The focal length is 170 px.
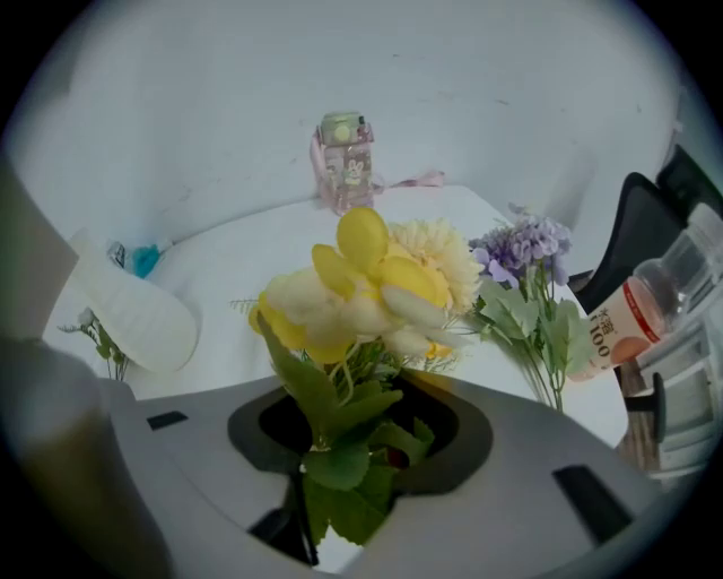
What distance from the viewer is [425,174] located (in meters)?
0.387

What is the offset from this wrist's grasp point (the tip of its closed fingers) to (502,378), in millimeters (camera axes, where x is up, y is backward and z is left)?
(-31, -11, -136)

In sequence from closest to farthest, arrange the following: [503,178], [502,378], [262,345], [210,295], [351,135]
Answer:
[502,378] → [262,345] → [351,135] → [210,295] → [503,178]

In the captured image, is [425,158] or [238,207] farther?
[238,207]

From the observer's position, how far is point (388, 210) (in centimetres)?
32.5

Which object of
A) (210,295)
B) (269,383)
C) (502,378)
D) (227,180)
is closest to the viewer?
(269,383)

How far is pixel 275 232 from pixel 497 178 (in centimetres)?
63.4

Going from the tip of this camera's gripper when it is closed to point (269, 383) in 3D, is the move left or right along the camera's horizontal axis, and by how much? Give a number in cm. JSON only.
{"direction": "left", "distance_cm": 3.8}

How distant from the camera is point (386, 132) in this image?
30.9 cm

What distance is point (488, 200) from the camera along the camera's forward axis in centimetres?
44.4

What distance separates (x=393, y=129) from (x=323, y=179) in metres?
0.216

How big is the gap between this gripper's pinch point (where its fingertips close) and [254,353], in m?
0.126

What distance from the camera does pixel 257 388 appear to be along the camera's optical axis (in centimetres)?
6.7

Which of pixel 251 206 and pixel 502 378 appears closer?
pixel 502 378

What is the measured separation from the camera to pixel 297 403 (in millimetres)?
71

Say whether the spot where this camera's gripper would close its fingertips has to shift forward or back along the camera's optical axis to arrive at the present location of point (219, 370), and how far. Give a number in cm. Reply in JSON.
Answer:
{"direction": "forward", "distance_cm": 4.4}

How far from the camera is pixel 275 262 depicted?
0.258m

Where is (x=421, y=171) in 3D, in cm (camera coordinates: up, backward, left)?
(29.8, -38.1, -15.9)

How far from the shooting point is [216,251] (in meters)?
0.318

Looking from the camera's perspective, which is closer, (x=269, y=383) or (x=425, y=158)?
(x=269, y=383)

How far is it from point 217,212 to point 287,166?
0.861 ft

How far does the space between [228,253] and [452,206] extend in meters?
0.482

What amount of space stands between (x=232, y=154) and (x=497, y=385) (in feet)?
2.036

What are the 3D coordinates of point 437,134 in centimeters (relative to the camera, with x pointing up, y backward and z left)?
(36.3, -30.7, -18.4)

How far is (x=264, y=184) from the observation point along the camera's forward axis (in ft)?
1.212

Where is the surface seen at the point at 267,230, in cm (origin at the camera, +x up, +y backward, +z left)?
(12.2, -33.6, 20.5)

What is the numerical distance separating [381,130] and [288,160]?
0.741 feet
